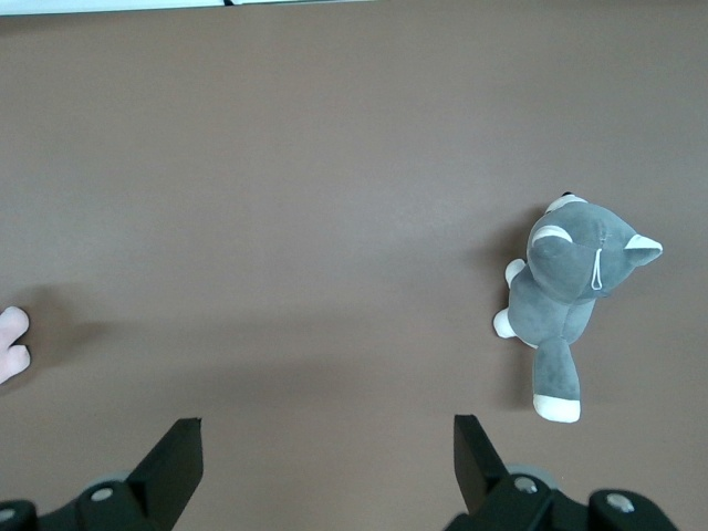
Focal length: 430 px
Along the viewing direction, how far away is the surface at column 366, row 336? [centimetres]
61.3 centimetres.

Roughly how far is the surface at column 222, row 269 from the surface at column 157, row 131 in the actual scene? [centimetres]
21.8 centimetres.

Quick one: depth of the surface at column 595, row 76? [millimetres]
598 millimetres.

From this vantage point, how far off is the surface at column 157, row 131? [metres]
0.607 metres.

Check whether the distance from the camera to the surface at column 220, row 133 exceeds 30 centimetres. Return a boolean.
True

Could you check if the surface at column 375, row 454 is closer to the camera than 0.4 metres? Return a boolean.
False

